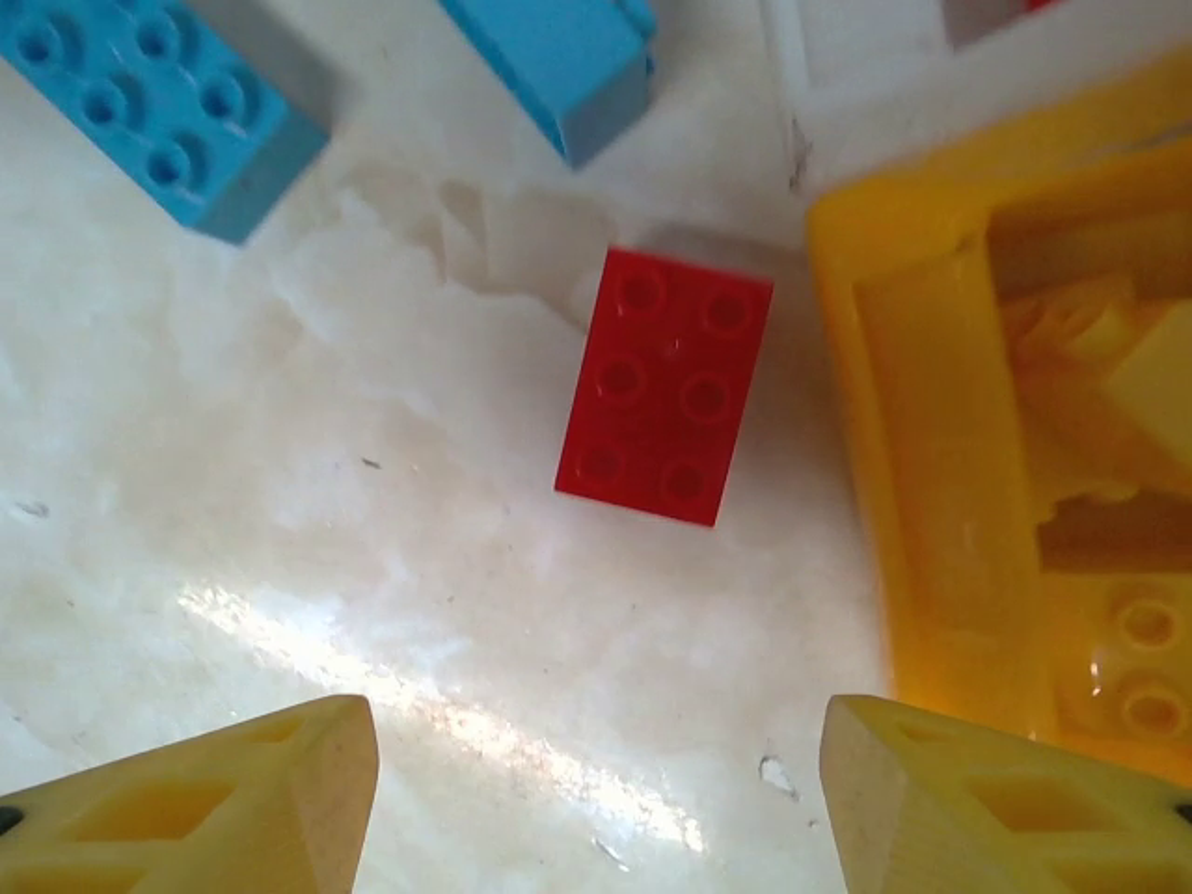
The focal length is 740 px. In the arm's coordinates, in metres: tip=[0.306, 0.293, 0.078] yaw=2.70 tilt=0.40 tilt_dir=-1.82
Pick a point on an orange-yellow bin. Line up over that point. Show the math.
Orange-yellow bin: at (932, 485)
Spot straight below the gripper: (623, 595)
Error right in the image ≈ 0.052 m
Error up in the image ≈ 0.029 m
Image right, in the arm's axes = (cos(yaw), sin(yaw)) = (cos(2.70), sin(2.70)) = (-0.904, 0.427)
Image up, in the arm's axes = (-sin(yaw), cos(yaw)) = (-0.427, -0.904)
Move = error right × image right + error up × image up = 0.052 × (-0.904, 0.427) + 0.029 × (-0.427, -0.904) = (-0.059, -0.004) m
Target = tip + move = (0.306, 0.293) + (-0.059, -0.004) = (0.247, 0.289) m
Distance to move = √((-0.059)² + (-0.004)²) = 0.059 m
Already lined up (within 0.02 m)? 0.059 ≥ 0.02, so no
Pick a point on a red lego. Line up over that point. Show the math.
Red lego: at (665, 382)
Spot straight below the gripper: (623, 595)
Error right in the image ≈ 0.009 m
Error up in the image ≈ 0.046 m
Image right, in the arm's axes = (cos(yaw), sin(yaw)) = (cos(2.70), sin(2.70)) = (-0.904, 0.427)
Image up, in the arm's axes = (-sin(yaw), cos(yaw)) = (-0.427, -0.904)
Move = error right × image right + error up × image up = 0.009 × (-0.904, 0.427) + 0.046 × (-0.427, -0.904) = (-0.028, -0.038) m
Target = tip + move = (0.306, 0.293) + (-0.028, -0.038) = (0.278, 0.255) m
Distance to move = √((-0.028)² + (-0.038)²) = 0.047 m
Already lined up (within 0.02 m)? 0.047 ≥ 0.02, so no
